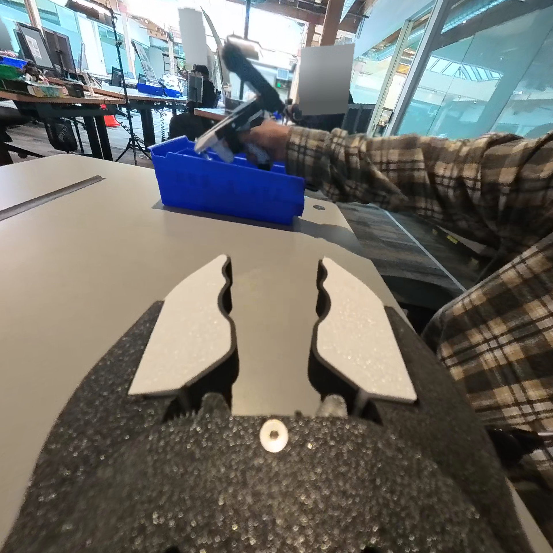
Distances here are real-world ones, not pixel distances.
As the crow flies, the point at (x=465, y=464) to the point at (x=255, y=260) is 0.333 m.
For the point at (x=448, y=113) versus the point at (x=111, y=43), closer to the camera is the point at (x=448, y=113).
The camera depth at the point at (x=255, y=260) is 0.368 m.
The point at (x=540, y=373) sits 0.233 m from the camera.
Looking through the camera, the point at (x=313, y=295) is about 0.322 m away.
